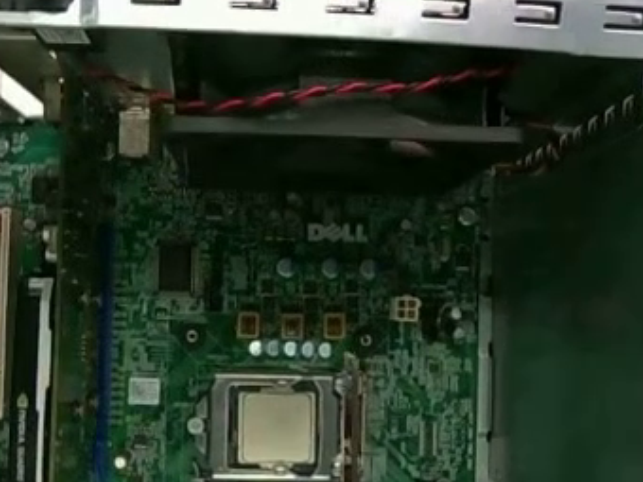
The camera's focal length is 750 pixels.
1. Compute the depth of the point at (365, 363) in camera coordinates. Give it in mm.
325 mm
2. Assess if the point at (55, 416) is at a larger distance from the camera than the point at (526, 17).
Yep
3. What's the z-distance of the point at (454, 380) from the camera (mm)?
327 mm
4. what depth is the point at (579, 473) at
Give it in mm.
239 mm
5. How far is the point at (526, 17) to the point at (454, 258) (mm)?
165 mm
